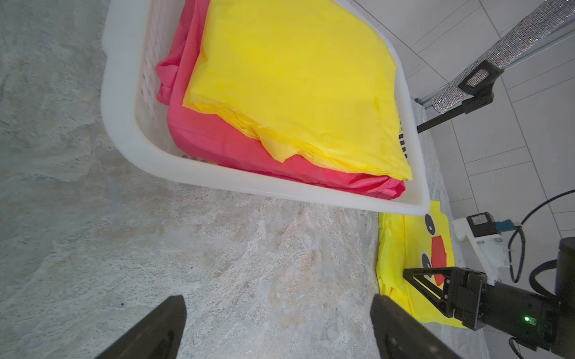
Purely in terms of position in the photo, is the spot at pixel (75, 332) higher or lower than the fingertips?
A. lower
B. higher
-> A. lower
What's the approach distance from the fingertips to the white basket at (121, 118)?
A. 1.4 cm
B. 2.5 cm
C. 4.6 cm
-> C. 4.6 cm
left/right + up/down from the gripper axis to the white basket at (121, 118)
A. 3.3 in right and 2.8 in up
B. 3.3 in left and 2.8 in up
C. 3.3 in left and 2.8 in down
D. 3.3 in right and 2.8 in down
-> B. 3.3 in left and 2.8 in up
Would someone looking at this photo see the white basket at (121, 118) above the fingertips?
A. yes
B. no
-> A. yes
